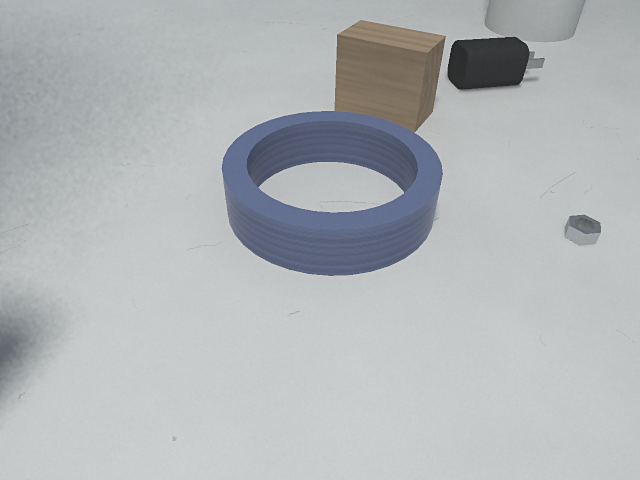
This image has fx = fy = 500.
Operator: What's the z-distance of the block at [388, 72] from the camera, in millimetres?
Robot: 282
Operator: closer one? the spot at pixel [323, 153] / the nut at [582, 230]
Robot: nut at [582, 230]
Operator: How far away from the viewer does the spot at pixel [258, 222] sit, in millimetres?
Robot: 198
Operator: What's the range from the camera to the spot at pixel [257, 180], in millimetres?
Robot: 247
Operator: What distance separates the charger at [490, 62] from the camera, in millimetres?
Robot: 326
